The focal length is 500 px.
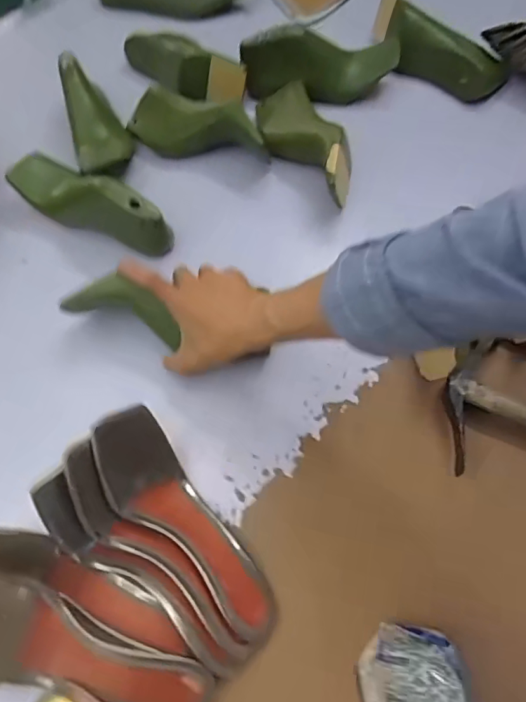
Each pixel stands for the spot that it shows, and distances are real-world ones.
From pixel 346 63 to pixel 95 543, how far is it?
652 millimetres

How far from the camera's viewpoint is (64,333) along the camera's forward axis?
620 millimetres

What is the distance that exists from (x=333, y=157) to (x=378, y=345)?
285 mm

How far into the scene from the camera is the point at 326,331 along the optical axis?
0.39 meters

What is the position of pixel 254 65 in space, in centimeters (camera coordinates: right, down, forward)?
(-1.3, -40.3, 68.3)

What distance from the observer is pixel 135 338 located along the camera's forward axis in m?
0.63

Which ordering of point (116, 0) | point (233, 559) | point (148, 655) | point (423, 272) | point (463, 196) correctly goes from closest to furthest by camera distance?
point (423, 272) < point (148, 655) < point (233, 559) < point (463, 196) < point (116, 0)

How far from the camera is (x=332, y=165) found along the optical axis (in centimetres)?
54.9

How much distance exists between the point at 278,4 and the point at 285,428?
2.327ft

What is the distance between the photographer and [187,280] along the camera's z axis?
502 mm

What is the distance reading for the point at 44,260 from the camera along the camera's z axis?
0.59 meters

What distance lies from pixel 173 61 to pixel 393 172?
0.35m

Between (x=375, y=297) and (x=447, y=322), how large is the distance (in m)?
0.05

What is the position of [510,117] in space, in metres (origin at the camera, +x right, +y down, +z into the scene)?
(0.327, -0.309, 0.650)

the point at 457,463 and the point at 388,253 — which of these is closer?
the point at 388,253

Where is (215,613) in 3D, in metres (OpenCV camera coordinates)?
(-0.038, 0.208, 0.410)

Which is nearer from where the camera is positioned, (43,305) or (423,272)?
(423,272)

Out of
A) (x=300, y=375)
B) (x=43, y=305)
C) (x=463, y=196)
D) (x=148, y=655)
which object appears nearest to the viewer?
(x=148, y=655)

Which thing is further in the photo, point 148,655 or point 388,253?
point 148,655

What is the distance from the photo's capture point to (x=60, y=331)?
618 millimetres

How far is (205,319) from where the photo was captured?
46.2cm

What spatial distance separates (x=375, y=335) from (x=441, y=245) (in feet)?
0.26

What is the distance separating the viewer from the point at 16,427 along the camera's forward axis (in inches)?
24.88
